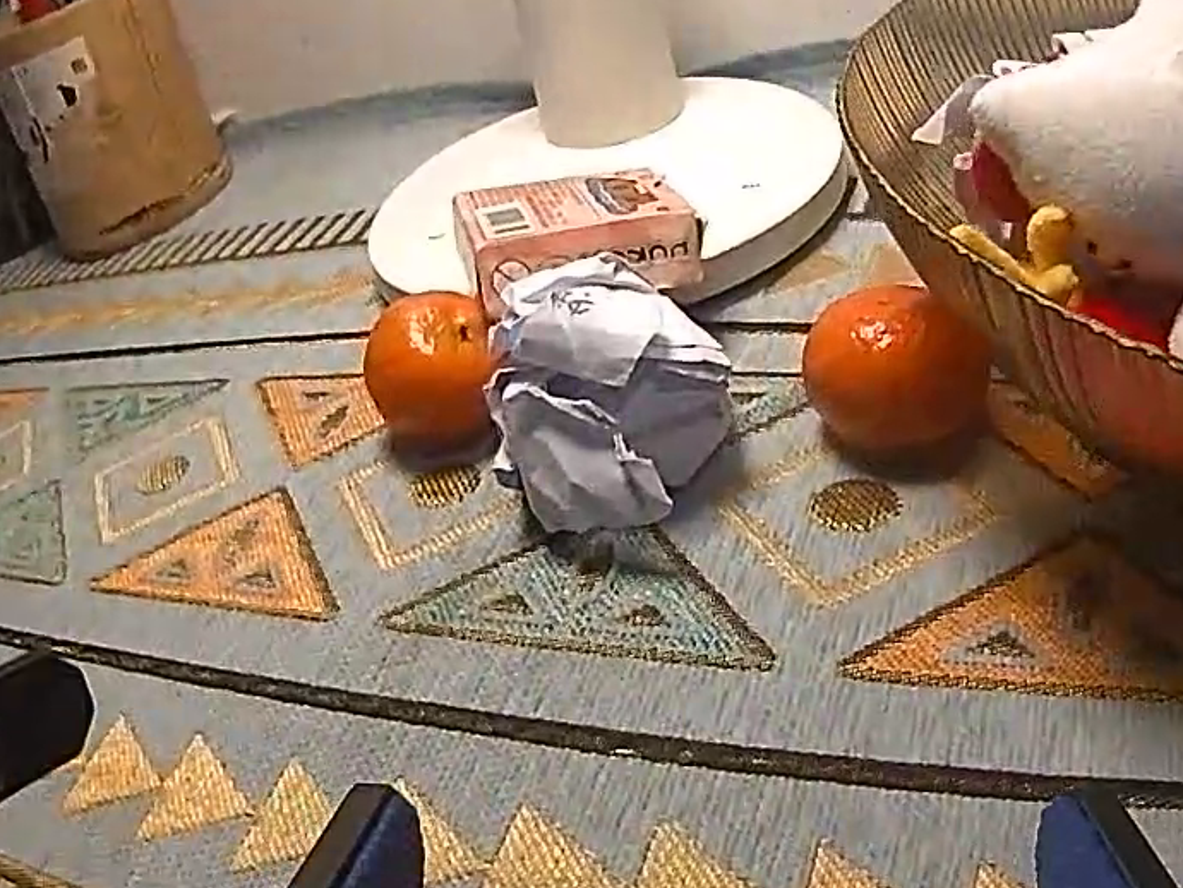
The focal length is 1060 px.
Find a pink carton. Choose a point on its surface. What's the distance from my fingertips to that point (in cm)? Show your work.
Where the fingertips would meet: at (731, 817), depth ≈ 12.9 cm
Pink carton: at (561, 220), depth ≈ 24.5 cm
Forward = object depth - fingertip depth = 24.5 - 12.9 = 11.6 cm
Right of the fingertips ≈ -4.0 cm
Down from the fingertips ≈ -11.0 cm
Total distance = √(forward² + right² + down²) = √(11.6² + (-4.0)² + (-11.0)²) = 16.5 cm
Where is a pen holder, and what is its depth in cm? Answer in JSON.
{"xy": [95, 88], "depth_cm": 36.7}
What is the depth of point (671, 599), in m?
0.212
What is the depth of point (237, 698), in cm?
21.1
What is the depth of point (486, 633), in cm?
21.4
